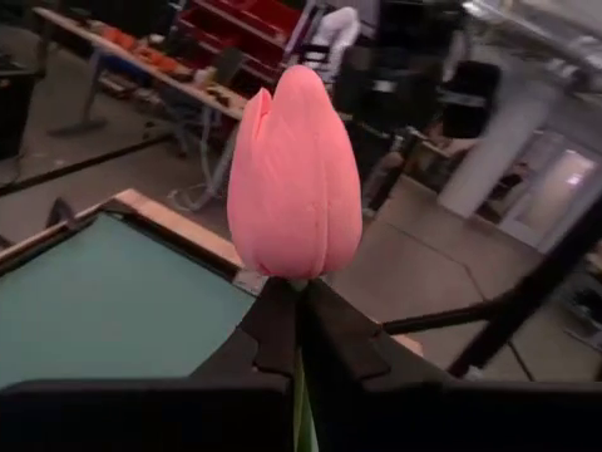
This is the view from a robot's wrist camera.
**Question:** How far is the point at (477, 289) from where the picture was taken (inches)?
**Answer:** 173.7 inches

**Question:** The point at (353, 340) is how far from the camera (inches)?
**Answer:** 2.8 inches

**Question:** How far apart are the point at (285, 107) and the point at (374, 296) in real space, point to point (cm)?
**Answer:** 310.3 centimeters

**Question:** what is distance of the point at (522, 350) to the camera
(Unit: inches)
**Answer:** 140.4 inches

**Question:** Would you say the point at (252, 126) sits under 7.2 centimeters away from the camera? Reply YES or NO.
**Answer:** NO

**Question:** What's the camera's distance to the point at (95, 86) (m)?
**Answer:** 3.198 meters

